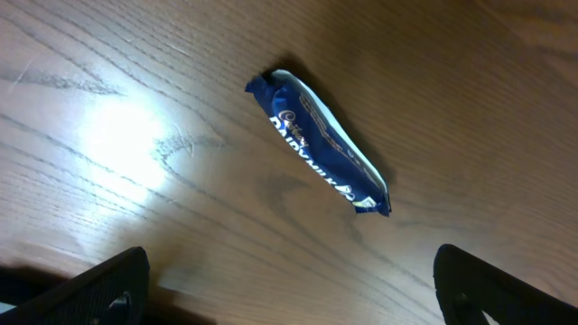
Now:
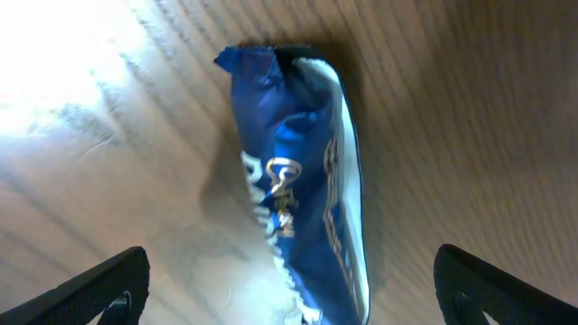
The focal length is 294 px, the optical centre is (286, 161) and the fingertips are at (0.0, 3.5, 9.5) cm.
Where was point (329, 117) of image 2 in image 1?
[292, 87]
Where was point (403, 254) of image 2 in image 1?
[391, 145]
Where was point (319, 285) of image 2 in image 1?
[339, 170]
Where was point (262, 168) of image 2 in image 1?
[278, 120]
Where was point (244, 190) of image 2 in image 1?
[285, 144]
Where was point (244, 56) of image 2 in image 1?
[253, 83]
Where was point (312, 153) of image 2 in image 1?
[294, 104]
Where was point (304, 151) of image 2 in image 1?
[289, 104]
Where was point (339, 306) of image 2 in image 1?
[356, 180]
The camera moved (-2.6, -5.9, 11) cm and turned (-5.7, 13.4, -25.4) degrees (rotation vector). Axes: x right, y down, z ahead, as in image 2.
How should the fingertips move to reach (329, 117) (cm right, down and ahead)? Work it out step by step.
Match in image 1: (292, 87)
Lens distortion: small
With the camera's turn undone = (292, 87) rotated by (5.7, -13.4, 25.4) degrees = (263, 50)
Shift in y = 50 - 117 = -67 px
Pixels from centre = 50 - 161 = -111 px
Depth = (focal length · move down - pixels from centre · move ahead) / shift = (294 · (-5.9) - (-111) · 11) / (-67) = (-1734.6 - (-1221)) / (-67) = -513.6 / (-67) = 7.7 cm
Right of the camera = (x - centre x) · depth / focal length = (329 - 286) · 7.7 / 294 = 1.1 cm
Down from the camera = (y - centre y) · depth / focal length = (117 - 161) · 7.7 / 294 = -1.2 cm
Offset = (right, down, depth) - fingertips = (1.1, -1.2, 7.7) - (0.0, 3.5, 9.5) = (1.1, -4.7, -1.8) cm
Between the fingers? no
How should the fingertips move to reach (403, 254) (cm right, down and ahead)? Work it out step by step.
Match in image 1: (391, 145)
Lens distortion: small
With the camera's turn undone = (391, 145) rotated by (5.7, -13.4, 25.4) degrees = (324, 148)
Shift in y = 148 - 254 = -106 px
Pixels from centre = 148 - 161 = -13 px
Depth = (focal length · move down - pixels from centre · move ahead) / shift = (294 · (-5.9) - (-13) · 11) / (-106) = (-1734.6 - (-143)) / (-106) = -1591.6 / (-106) = 15.0 cm
Right of the camera = (x - centre x) · depth / focal length = (403 - 286) · 15.0 / 294 = 6.0 cm
Down from the camera = (y - centre y) · depth / focal length = (254 - 161) · 15.0 / 294 = 4.7 cm
Offset = (right, down, depth) - fingertips = (6.0, 4.7, 15.0) - (0.0, 3.5, 9.5) = (6.0, 1.2, 5.5) cm
Between the fingers? no
